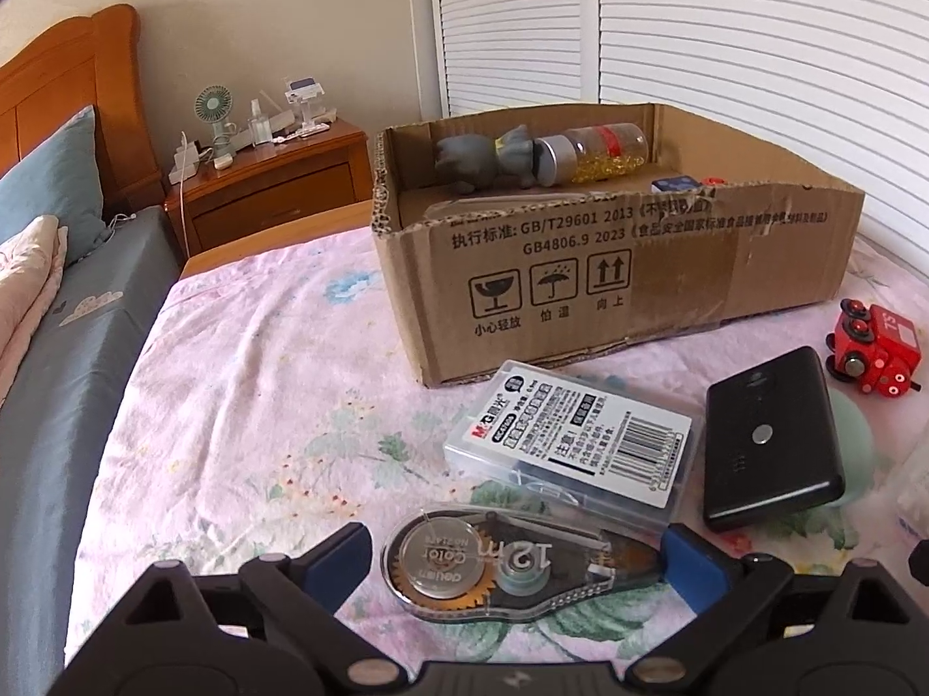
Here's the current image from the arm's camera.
> Is the barcode label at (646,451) narrower than a width of 4.4 centimetres? Yes or no?
Yes.
> The barcode label is fixed in place; which horizontal direction should the gold gear wheel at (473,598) be shifted to reach it?
Right.
> Direction in the image for moving the gold gear wheel to the cardboard box at (556,281)? Answer up or down.
Up.
> Which is it in the photo: is the barcode label up or down from the cardboard box at (556,281)?
Down.
